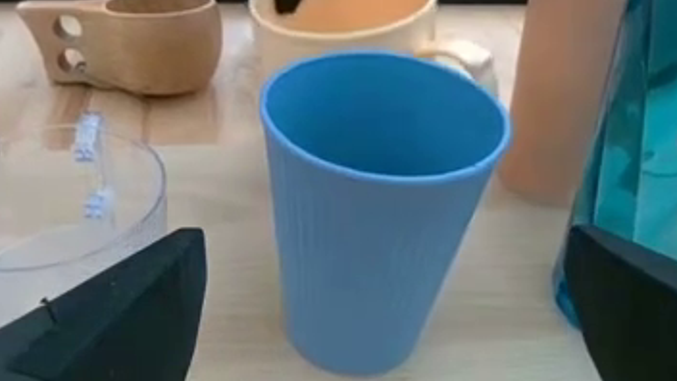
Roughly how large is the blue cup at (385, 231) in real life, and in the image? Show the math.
True size ≈ 12.3 cm
Endpoints: (385, 52), (385, 372)
Size in the image = 372 − 52 = 320 px
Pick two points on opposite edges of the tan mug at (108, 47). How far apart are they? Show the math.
True size ≈ 14.3 cm
Endpoints: (41, 53), (221, 37)
Size in the image = √((221 − 41)² + (53 − 37)²) = 181 px
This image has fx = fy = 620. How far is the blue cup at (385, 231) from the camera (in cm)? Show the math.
Distance = focal length × true size ÷ size in the image = 620 × 12.3 ÷ 320 = 23.8 cm
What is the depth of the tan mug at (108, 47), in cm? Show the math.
Distance = focal length × true size ÷ size in the image = 620 × 14.3 ÷ 181 = 49.0 cm
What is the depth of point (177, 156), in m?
0.354
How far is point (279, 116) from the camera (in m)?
0.218
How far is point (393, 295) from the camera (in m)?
0.209
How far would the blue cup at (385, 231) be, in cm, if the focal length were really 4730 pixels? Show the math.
Distance = focal length × true size ÷ size in the image = 4730 × 12.3 ÷ 320 = 181.8 cm
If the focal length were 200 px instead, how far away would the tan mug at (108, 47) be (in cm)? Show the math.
Distance = focal length × true size ÷ size in the image = 200 × 14.3 ÷ 181 = 15.8 cm
